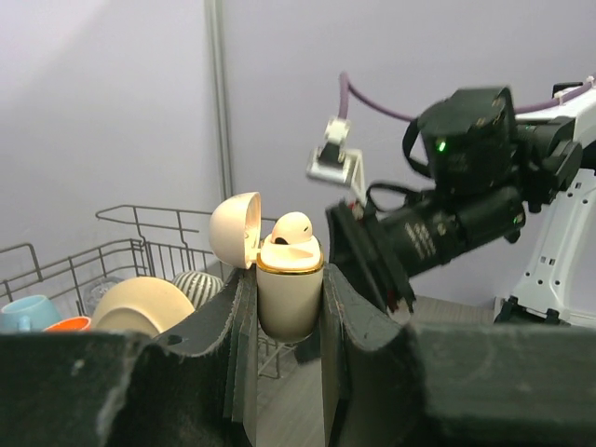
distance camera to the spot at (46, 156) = 25.2 inches.
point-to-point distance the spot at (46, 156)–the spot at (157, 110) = 10.7 inches.
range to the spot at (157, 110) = 32.9 inches.
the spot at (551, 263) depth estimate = 18.3 inches.
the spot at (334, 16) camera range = 31.9 inches.
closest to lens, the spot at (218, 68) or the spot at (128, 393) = The spot at (128, 393).
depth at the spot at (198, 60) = 36.3 inches.
